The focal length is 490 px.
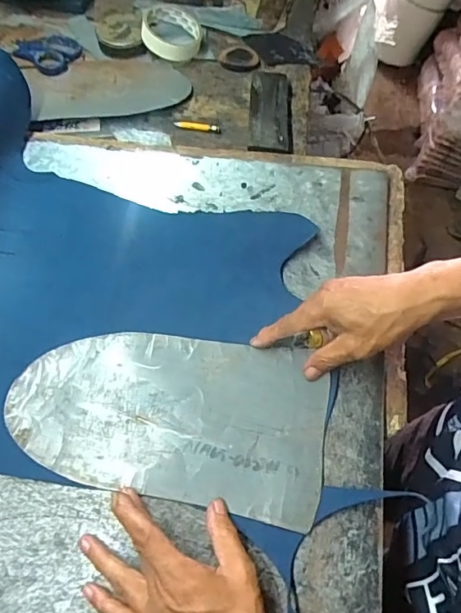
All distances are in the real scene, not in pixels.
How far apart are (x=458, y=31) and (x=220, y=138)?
1.631 m

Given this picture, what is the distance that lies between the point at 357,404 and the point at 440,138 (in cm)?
143.0

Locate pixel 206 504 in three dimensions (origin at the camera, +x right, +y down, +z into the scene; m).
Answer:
(-0.020, 0.167, 0.410)

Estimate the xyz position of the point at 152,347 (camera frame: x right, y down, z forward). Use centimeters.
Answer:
(-7.6, 3.9, 46.9)

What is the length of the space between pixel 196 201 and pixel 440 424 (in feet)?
1.237

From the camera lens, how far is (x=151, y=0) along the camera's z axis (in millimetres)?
808

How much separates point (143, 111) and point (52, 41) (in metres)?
0.197

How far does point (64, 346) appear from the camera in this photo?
469 millimetres

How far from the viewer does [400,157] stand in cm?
182.1

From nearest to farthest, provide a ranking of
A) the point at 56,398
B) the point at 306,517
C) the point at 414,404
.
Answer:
the point at 306,517, the point at 56,398, the point at 414,404

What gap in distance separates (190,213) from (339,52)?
859mm

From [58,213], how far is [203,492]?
1.114 ft

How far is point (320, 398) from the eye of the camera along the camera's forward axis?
1.474 ft

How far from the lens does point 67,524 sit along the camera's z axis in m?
0.404

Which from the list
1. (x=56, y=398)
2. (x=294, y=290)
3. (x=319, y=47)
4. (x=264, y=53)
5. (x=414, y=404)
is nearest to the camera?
(x=56, y=398)

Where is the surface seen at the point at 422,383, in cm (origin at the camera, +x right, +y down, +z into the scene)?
(56.5, 22.8, 142.6)

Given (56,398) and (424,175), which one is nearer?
(56,398)

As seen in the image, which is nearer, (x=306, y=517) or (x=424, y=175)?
(x=306, y=517)

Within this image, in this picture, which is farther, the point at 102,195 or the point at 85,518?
the point at 102,195

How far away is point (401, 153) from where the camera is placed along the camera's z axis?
5.955 ft

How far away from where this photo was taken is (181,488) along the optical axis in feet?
1.367

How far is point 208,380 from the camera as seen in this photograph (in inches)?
17.95

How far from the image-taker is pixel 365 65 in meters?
1.018
